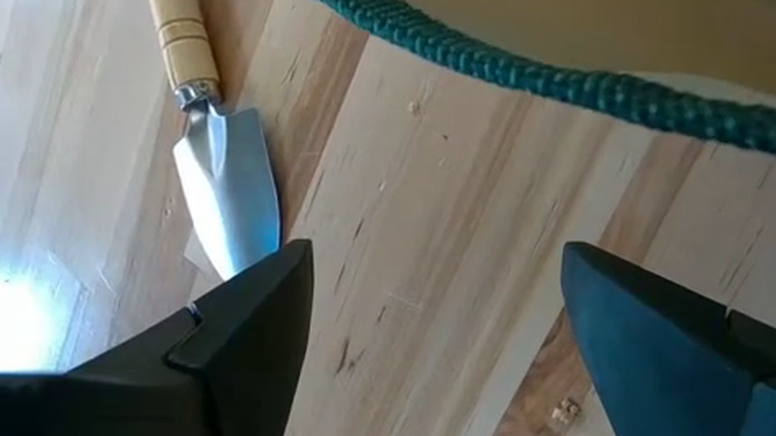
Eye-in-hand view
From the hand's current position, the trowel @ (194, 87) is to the left.
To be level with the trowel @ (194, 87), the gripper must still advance 94 millimeters.
